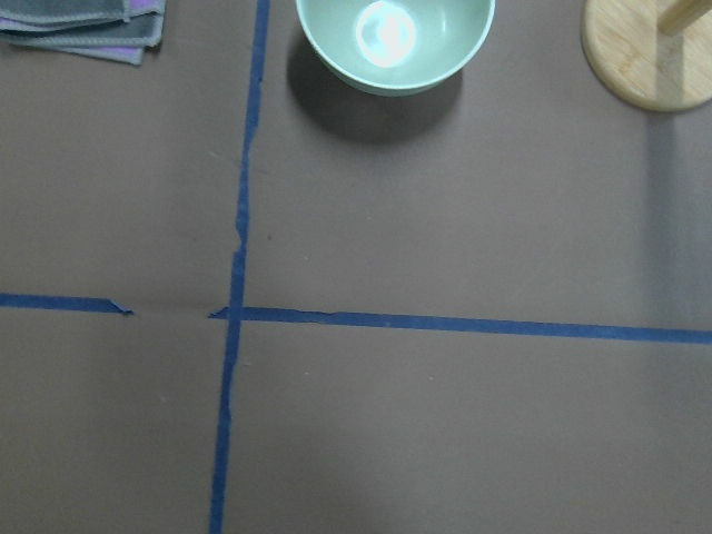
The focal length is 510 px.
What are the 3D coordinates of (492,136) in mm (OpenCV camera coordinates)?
(104, -99, 396)

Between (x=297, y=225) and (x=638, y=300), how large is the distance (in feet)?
0.873

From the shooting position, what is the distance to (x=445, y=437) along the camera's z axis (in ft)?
1.242

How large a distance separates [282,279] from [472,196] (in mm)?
157

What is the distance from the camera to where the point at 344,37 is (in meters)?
0.386

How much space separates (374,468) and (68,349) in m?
0.236

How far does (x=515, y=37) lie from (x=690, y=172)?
0.174 metres

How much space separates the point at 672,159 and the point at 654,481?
0.247 m

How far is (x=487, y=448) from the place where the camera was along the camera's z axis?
379mm

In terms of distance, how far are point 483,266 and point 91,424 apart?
30.7 centimetres

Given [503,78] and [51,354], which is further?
[503,78]

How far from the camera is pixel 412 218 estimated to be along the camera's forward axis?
0.389 m

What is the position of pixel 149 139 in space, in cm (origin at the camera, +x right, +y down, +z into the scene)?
(-15.4, -9.3, 38.2)

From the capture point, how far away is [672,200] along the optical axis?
1.314 ft

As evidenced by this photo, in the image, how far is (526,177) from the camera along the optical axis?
39.5 centimetres

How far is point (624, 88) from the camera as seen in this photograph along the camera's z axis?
15.66 inches

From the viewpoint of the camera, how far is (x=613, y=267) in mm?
395

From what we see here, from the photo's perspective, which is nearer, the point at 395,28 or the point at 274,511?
the point at 274,511

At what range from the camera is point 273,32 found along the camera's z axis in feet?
1.288

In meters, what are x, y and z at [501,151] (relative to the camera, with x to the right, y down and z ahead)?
(0.111, -0.087, 0.396)
